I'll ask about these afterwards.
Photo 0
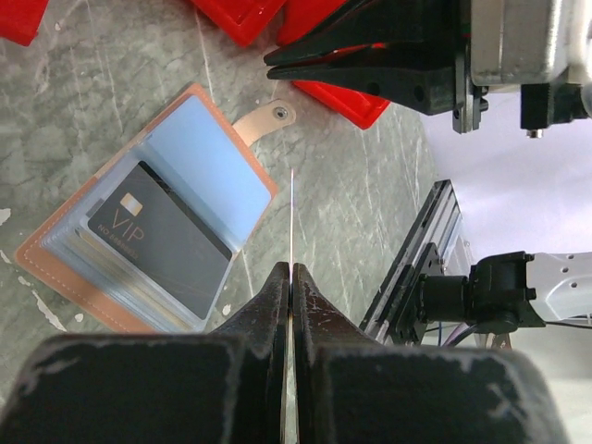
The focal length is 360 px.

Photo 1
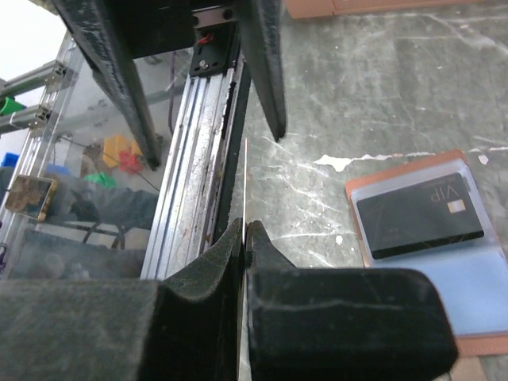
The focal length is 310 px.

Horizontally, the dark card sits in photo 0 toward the left.
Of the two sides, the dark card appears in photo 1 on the right.
